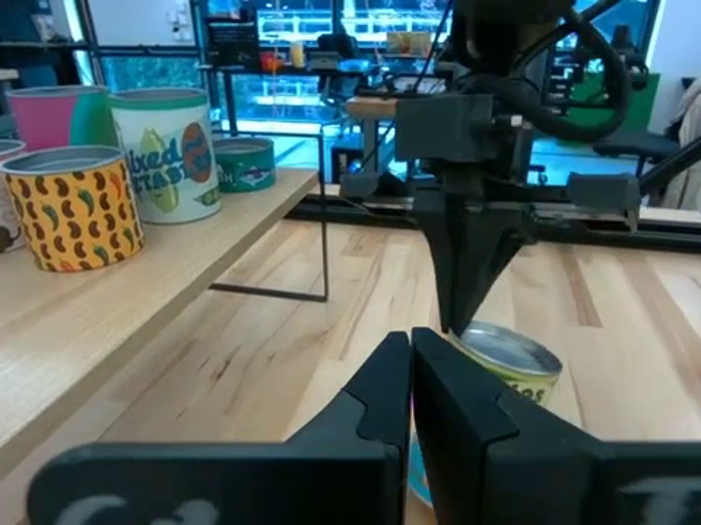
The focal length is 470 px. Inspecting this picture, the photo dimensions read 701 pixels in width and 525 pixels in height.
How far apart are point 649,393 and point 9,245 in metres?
0.48

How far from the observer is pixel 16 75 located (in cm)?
328.8

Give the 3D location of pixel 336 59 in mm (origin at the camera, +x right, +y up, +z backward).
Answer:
(-101, 1494, -3481)

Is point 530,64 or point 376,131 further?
point 376,131

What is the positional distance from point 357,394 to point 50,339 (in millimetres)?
189

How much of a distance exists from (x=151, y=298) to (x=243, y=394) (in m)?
0.17

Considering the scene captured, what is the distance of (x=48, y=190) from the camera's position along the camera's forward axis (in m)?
0.25

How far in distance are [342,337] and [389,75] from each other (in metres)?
2.19

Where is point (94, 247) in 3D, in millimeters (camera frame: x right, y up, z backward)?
(-144, 9, -269)

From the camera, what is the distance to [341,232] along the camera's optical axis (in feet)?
2.29

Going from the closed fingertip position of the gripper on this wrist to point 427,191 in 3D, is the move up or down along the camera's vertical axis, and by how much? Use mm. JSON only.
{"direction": "up", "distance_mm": 64}

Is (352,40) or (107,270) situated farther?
(352,40)

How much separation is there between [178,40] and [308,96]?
5.662 feet

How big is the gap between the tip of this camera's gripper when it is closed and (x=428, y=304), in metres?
0.41

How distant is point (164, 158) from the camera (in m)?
0.31

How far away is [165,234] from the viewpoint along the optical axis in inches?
12.50

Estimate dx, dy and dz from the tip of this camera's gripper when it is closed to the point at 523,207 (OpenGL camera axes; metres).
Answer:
(0.086, 0.052, -0.160)

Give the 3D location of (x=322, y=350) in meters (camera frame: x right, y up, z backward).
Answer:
(-0.026, -0.082, -0.441)

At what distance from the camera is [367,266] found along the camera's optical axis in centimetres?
59.7

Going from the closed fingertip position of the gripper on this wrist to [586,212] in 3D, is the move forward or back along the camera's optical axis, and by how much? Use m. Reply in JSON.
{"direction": "forward", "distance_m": 0.143}

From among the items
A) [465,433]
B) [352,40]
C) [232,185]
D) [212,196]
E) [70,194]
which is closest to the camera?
[465,433]

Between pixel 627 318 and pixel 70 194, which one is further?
pixel 627 318

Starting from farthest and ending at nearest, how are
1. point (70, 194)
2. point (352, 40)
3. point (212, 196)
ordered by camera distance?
point (352, 40) > point (212, 196) > point (70, 194)

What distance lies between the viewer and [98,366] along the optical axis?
195 mm

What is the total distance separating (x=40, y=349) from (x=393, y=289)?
0.39 metres

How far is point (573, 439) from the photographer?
0.185 ft

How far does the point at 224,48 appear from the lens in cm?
367.3
